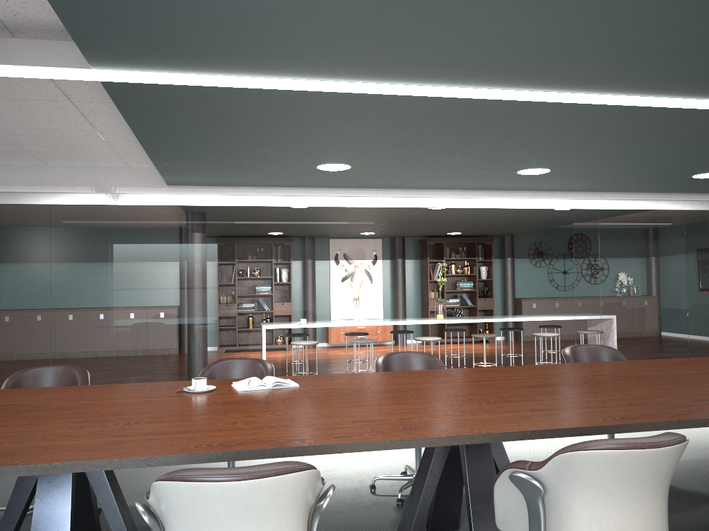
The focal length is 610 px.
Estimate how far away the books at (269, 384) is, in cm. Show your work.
Endpoints: (232, 385), (293, 381)
True size ~ 28.9 cm
Size in pixels = sqrt((293 - 232)**2 + (385 - 381)**2) = 61 px
Distance = focal length * true size / size in pixels = 610 * 28.9 / 61 = 289.0 cm
